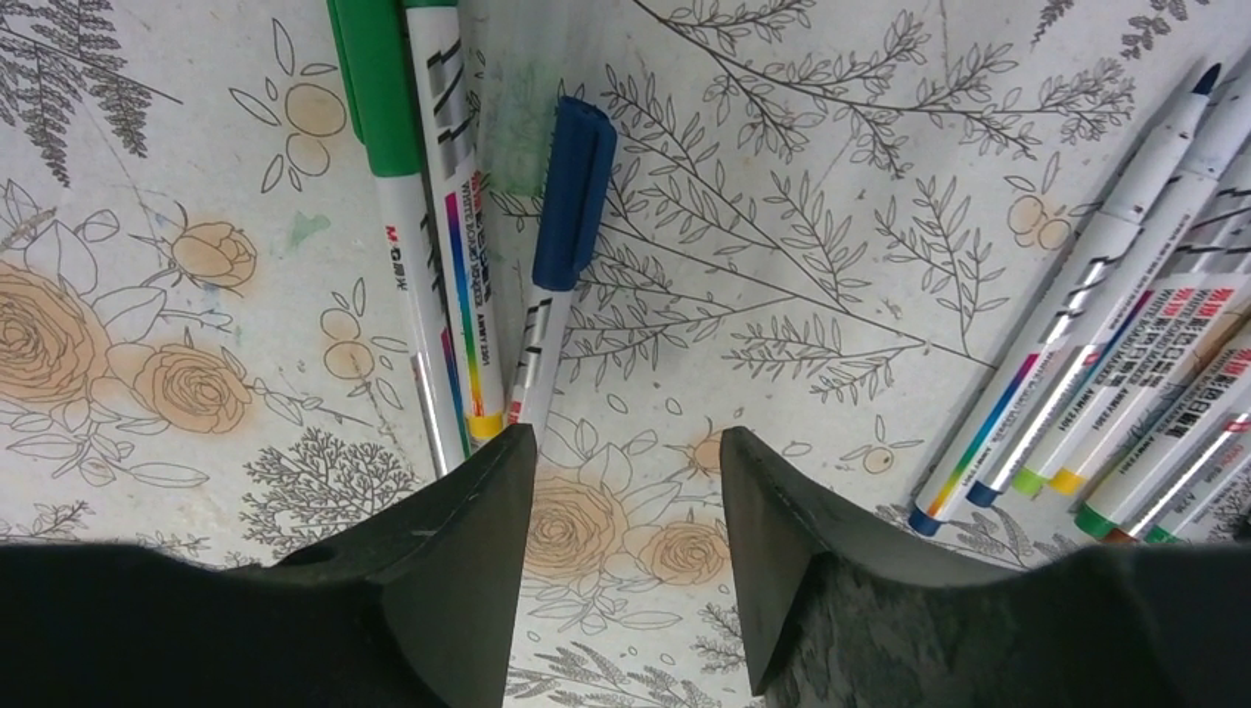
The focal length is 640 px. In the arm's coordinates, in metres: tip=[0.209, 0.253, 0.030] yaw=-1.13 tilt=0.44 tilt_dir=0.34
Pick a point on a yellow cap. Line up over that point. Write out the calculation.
Yellow cap: at (1065, 483)
Spot straight below the gripper: (624, 388)
Gap right in the picture ≈ 0.128 m
Gap up in the picture ≈ -0.032 m
Picture right, in the arm's axes = (cos(yaw), sin(yaw)) = (cos(-1.13), sin(-1.13)) = (0.427, -0.904)
Picture up, in the arm's axes = (-sin(yaw), cos(yaw)) = (0.904, 0.427)
Move = gap right × picture right + gap up × picture up = 0.128 × (0.427, -0.904) + (-0.032) × (0.904, 0.427) = (0.026, -0.129) m
Goal = tip + move = (0.209, 0.253) + (0.026, -0.129) = (0.235, 0.124) m
Distance to move = √(0.026² + (-0.129)²) = 0.132 m
Already lined up (within 0.02 m)? 0.132 ≥ 0.02, so no
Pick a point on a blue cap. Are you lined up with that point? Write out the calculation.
Blue cap: at (584, 143)
Spot straight below the gripper: (624, 388)
Gap right in the picture ≈ -0.008 m
Gap up in the picture ≈ 0.065 m
Picture right, in the arm's axes = (cos(yaw), sin(yaw)) = (cos(-1.13), sin(-1.13)) = (0.427, -0.904)
Picture up, in the arm's axes = (-sin(yaw), cos(yaw)) = (0.904, 0.427)
Move = gap right × picture right + gap up × picture up = -0.008 × (0.427, -0.904) + 0.065 × (0.904, 0.427) = (0.055, 0.035) m
Goal = tip + move = (0.209, 0.253) + (0.055, 0.035) = (0.264, 0.288) m
Distance to move = √(0.055² + 0.035²) = 0.065 m
Lined up (within 0.02 m)? 0.065 ≥ 0.02, so no
